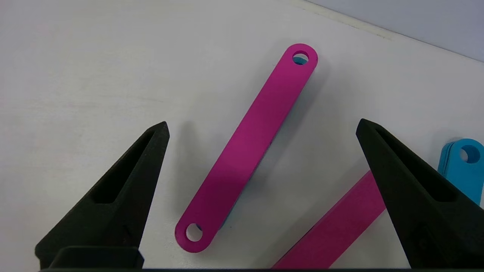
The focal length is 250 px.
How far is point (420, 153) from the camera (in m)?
0.139
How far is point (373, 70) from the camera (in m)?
0.152
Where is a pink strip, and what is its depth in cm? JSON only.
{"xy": [331, 235], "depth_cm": 12.6}
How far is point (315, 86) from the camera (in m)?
0.152
